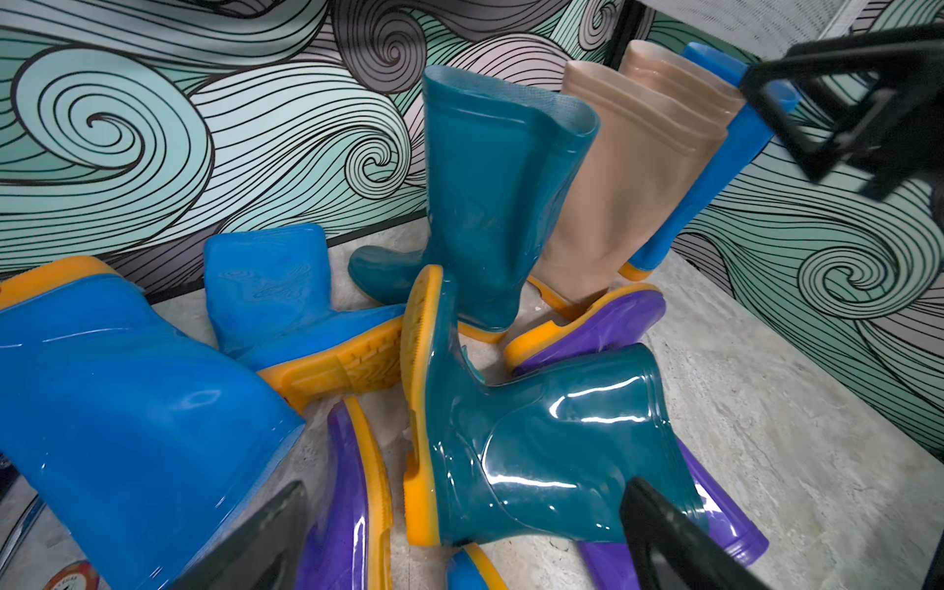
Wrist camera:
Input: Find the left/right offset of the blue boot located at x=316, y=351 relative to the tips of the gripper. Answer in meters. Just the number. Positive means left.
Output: 0.153
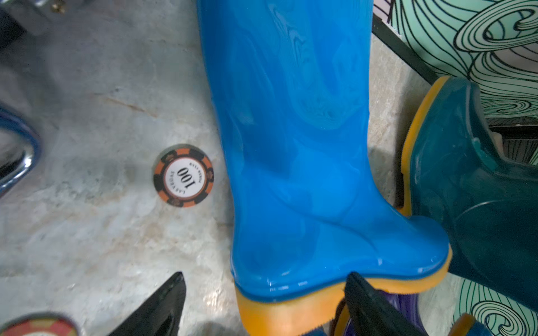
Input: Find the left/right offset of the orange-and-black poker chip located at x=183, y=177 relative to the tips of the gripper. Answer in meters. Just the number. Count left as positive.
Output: 0.059
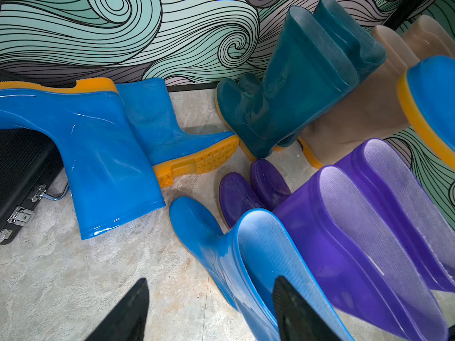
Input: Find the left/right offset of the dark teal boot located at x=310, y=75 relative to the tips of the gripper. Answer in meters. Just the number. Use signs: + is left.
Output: -0.154
